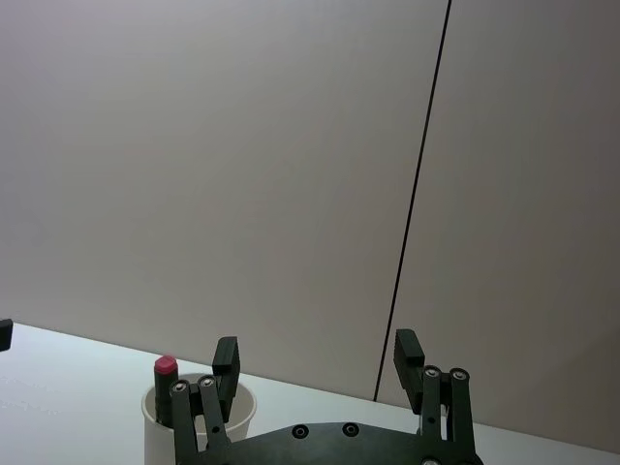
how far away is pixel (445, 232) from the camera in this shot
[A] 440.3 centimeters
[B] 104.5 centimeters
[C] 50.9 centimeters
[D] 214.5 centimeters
C
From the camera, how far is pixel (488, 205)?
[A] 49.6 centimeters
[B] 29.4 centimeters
A
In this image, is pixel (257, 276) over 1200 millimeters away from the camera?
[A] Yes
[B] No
B
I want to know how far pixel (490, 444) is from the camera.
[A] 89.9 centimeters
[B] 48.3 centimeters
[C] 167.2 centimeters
B
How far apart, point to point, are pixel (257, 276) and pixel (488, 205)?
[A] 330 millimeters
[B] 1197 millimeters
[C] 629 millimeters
A
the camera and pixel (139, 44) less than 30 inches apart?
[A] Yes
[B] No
A
